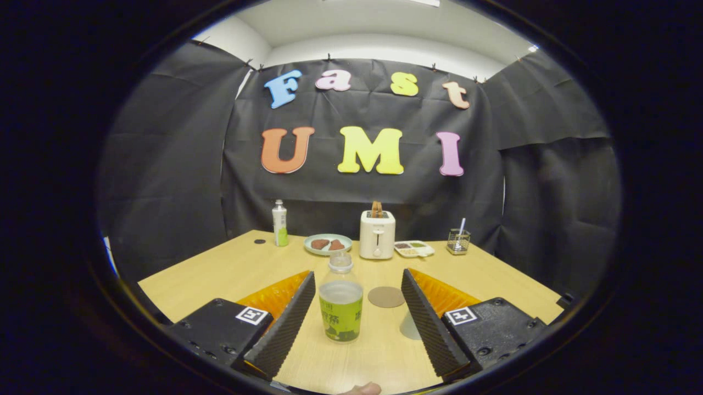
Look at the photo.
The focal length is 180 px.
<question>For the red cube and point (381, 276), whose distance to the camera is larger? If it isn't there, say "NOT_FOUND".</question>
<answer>NOT_FOUND</answer>
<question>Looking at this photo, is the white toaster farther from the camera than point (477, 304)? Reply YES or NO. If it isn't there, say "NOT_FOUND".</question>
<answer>YES.</answer>
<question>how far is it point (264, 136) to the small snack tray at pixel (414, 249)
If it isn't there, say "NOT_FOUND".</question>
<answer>approx 39.4 inches</answer>
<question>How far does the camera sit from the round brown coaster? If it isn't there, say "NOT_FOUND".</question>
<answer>It's roughly 13.7 inches from the lens.</answer>
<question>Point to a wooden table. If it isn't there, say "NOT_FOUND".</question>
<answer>(219, 274)</answer>
